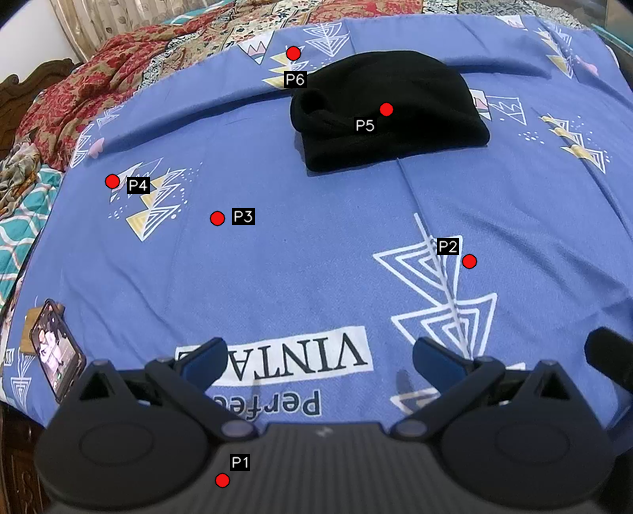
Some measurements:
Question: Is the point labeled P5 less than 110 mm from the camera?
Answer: no

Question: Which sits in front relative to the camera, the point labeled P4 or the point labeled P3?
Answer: the point labeled P3

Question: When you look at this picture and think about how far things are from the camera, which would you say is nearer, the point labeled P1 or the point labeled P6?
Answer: the point labeled P1

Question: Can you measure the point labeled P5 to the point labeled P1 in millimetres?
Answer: 307 mm

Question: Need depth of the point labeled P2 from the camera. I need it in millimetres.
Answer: 217 mm

